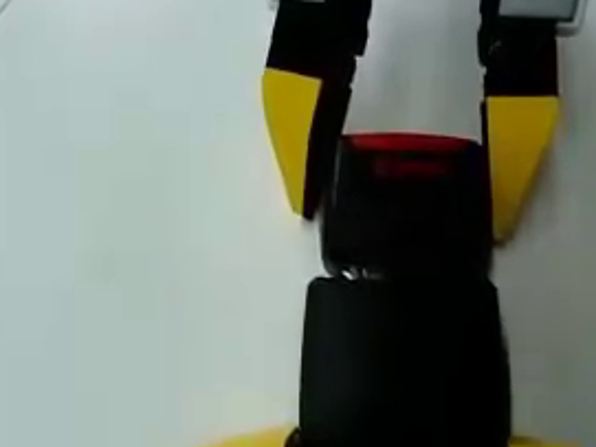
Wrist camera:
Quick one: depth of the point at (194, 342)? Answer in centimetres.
14.7

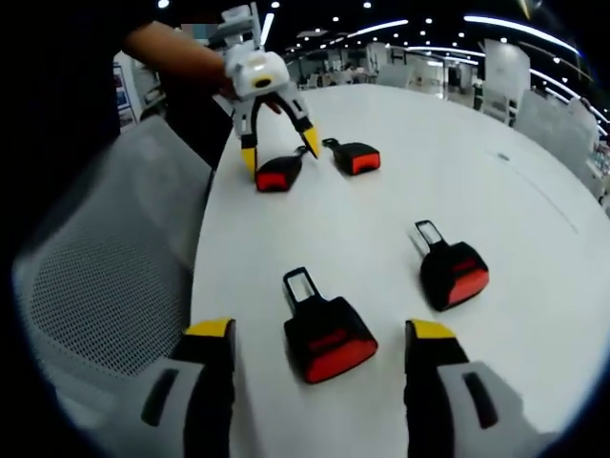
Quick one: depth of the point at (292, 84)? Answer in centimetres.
24.3

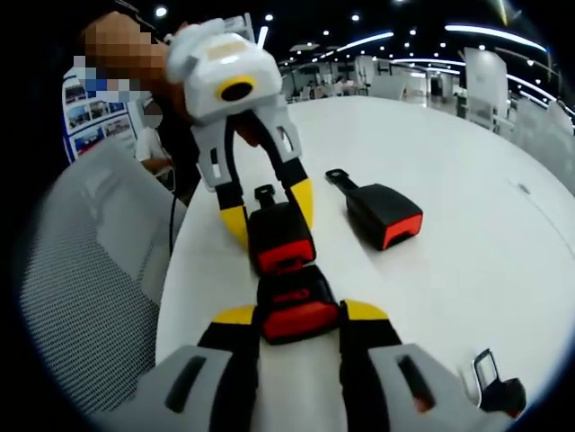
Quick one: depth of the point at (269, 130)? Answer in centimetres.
15.3

